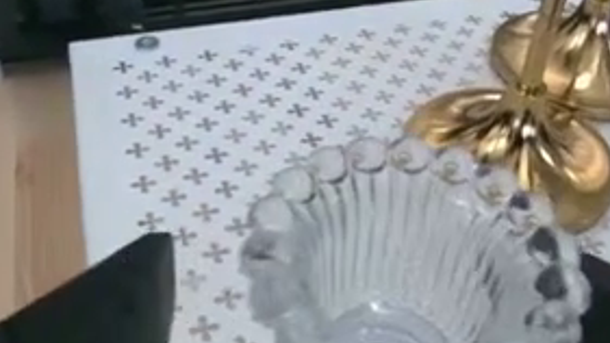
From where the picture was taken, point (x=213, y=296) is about 0.185 m away.
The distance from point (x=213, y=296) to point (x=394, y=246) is 0.103 m.
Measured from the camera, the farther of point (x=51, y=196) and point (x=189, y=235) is point (x=51, y=196).
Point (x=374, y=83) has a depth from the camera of 0.258 m.
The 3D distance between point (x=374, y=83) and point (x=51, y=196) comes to 0.250 m.
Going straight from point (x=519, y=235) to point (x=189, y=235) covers 0.129 m.
